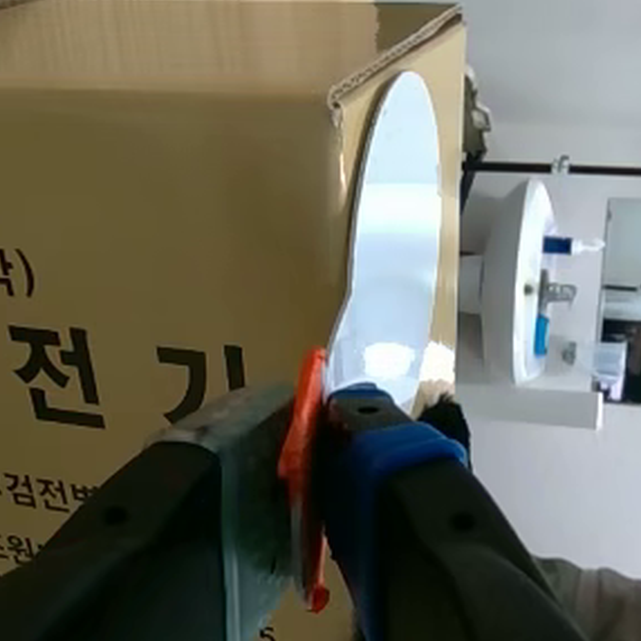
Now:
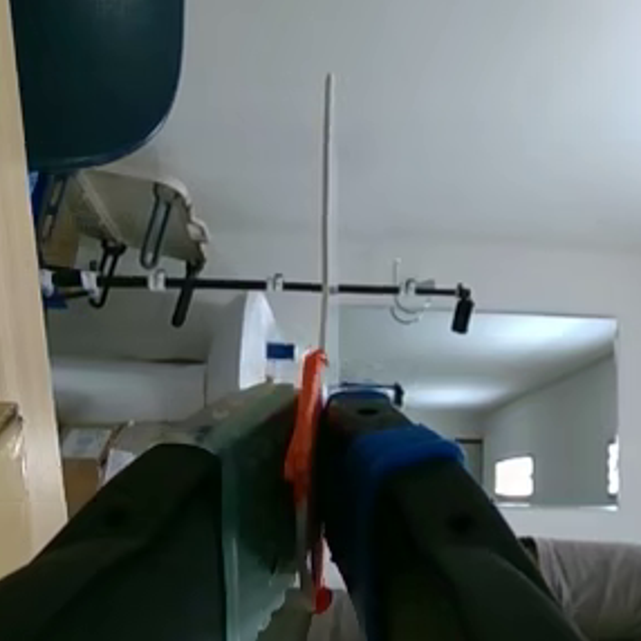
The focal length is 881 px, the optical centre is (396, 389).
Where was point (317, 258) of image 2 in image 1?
[600, 150]
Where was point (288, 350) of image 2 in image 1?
[564, 244]
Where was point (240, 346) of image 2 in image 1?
[518, 235]
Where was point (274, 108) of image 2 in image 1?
out of view
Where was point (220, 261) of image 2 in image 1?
[501, 150]
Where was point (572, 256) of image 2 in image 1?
out of view
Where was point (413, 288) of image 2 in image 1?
out of view
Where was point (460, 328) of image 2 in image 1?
out of view
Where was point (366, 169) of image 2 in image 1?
out of view
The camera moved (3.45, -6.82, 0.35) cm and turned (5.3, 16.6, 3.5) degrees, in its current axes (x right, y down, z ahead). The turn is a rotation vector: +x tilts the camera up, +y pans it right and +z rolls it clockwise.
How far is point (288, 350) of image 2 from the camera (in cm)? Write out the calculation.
Same point in image 1: (564, 244)
Lens distortion: small
Corrected for the turn = (564, 244) rotated by (-5.3, -16.6, -3.5) degrees = (300, 326)
Disparity in y = 326 - 350 = -24 px
Pixels from centre = 326 - 389 = -63 px
Depth = (focal length * move down - pixels from centre * move ahead) / disparity = (881 * (-6.82) - (-63) * 0.35) / (-24) = (-6008.42 - (-22.05)) / (-24) = -5986.37 / (-24) = 249.4 cm
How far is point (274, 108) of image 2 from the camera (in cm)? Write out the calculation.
Same point in image 1: out of view, so can't triangulate
Estimated depth: about 177.1 cm
